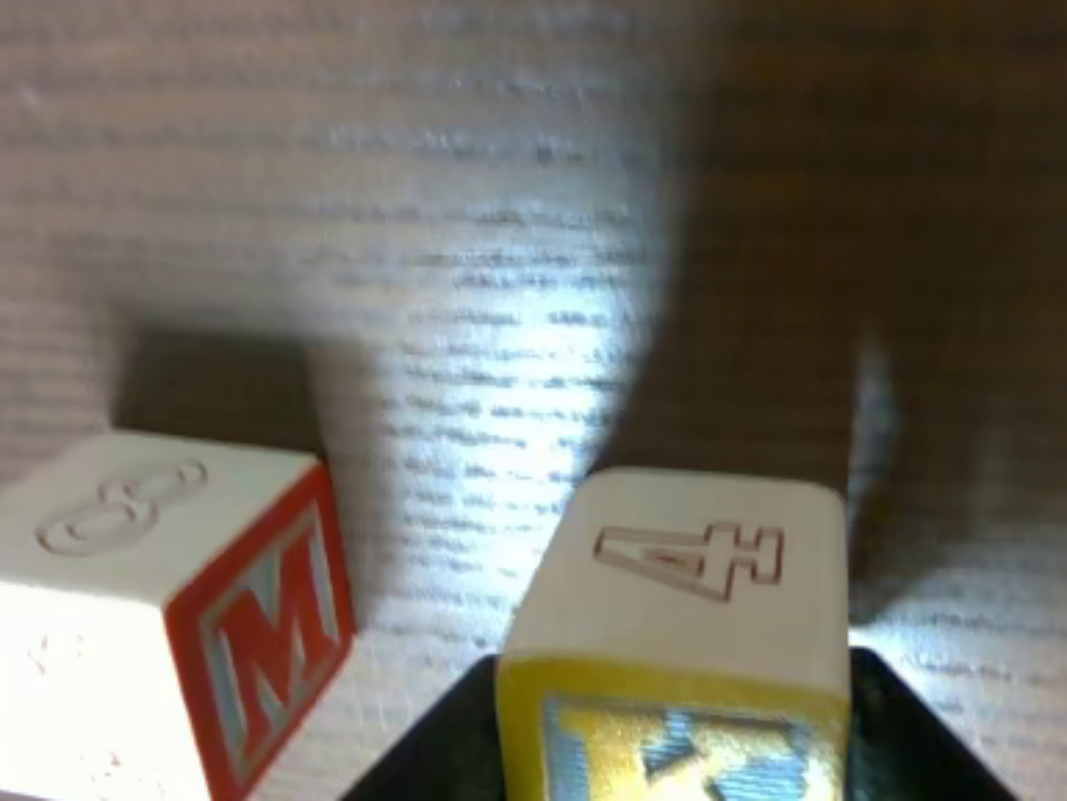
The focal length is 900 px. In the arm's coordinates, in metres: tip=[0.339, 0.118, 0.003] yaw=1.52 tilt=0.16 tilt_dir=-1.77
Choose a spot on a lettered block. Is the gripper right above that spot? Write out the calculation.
Lettered block: at (126, 600)
Going straight down, the gripper lands at: (660, 728)
Offset right in the image ≈ -0.048 m
Offset up in the image ≈ 0.021 m
Image right, in the arm's axes = (cos(yaw), sin(yaw)) = (cos(1.52), sin(1.52)) = (0.051, 0.999)
Image up, in the arm's axes = (-sin(yaw), cos(yaw)) = (-0.999, 0.051)
Move = offset right × image right + offset up × image up = -0.048 × (0.051, 0.999) + 0.021 × (-0.999, 0.051) = (-0.023, -0.047) m
New position = tip + move = (0.339, 0.118) + (-0.023, -0.047) = (0.316, 0.071) m
Length of the move = √((-0.023)² + (-0.047)²) = 0.052 m
Lined up (within 0.02 m)? 0.052 ≥ 0.02, so no
